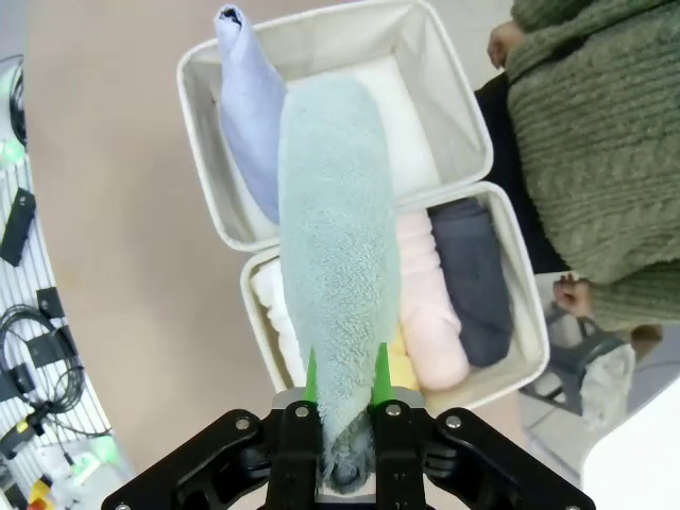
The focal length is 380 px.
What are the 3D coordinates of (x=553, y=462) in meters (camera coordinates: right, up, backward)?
(0.605, -0.566, -0.880)

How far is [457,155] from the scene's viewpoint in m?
0.420

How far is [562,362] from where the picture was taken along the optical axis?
1133mm

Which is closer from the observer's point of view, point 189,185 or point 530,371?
point 530,371

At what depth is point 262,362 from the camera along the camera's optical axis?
1.602 ft

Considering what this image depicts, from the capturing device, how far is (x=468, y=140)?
0.387 m

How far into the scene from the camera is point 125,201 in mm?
462

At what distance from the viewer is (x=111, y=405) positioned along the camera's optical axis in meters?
0.472

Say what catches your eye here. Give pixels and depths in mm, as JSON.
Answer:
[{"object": "grey-teal towel", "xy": [338, 255], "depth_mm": 150}]

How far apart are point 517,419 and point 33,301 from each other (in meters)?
0.897

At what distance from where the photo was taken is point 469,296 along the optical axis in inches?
16.39

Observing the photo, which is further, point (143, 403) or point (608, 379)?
point (608, 379)

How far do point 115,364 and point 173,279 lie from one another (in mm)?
159

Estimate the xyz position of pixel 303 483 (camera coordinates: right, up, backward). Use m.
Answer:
(-0.008, -0.050, -0.077)

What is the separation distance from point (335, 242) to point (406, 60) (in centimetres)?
39.0

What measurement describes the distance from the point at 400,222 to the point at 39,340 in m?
0.699

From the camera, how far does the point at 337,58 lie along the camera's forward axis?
439 millimetres

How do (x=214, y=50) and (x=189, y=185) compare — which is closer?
(x=214, y=50)
